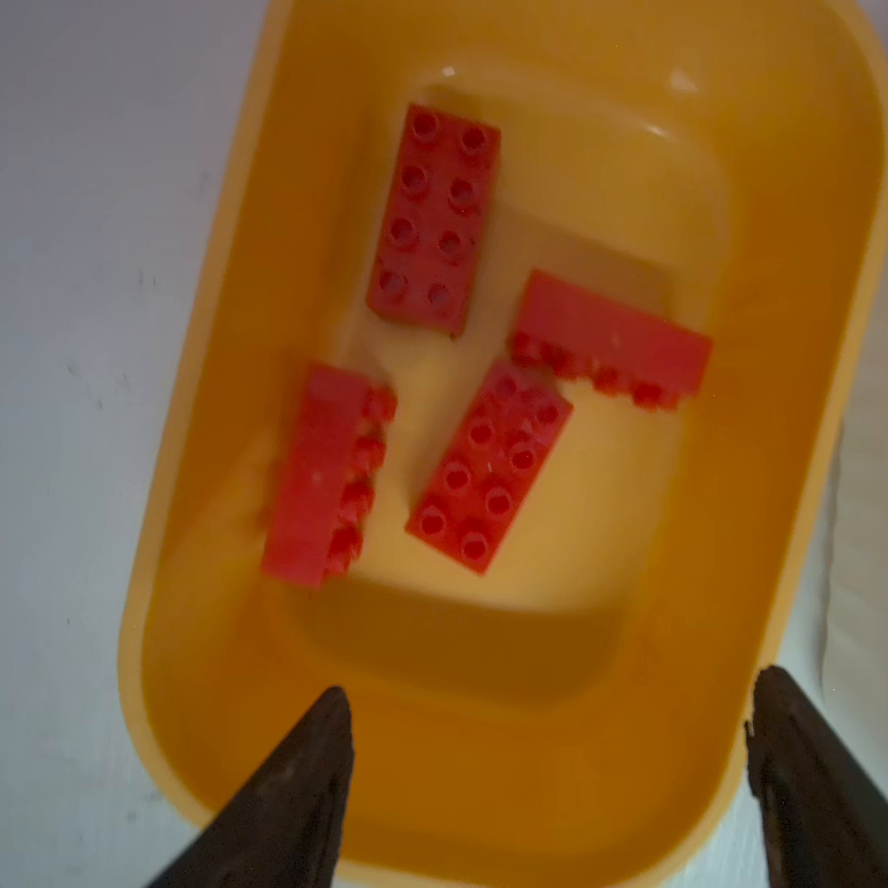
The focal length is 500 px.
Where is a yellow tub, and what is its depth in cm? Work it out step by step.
Pixel: (818, 386)
Opposite edges: (186, 341), (820, 493)
Size in pixels = √((820 - 186)² + (493 - 341)²) = 652 px
True size ≈ 16.5 cm
Depth = focal length × true size / size in pixels = 500 × 16.5 / 652 = 12.7 cm
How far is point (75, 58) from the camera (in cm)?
17.4
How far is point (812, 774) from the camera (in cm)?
6.9
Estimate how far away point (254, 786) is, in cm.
7.0
